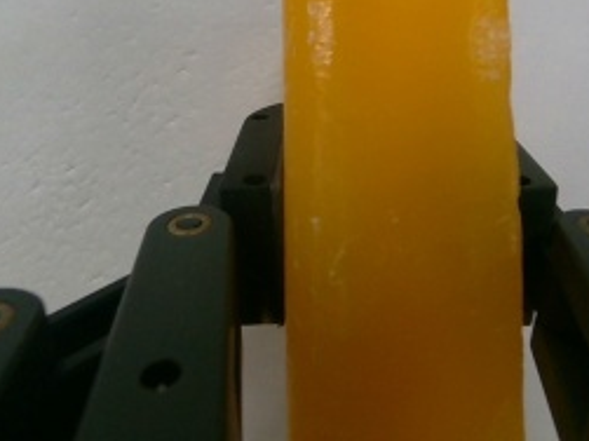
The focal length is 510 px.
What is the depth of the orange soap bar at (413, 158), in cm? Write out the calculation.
Physical size ≈ 3.4 cm
Edges: (284, 160), (514, 157)
Size in pixels = √((514 − 284)² + (160 − 157)²) = 230 px
Depth = focal length × physical size ÷ size in pixels = 510 × 3.4 ÷ 230 = 7.5 cm
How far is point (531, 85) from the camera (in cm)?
13.3
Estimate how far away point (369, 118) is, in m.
0.07
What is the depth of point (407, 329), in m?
0.07
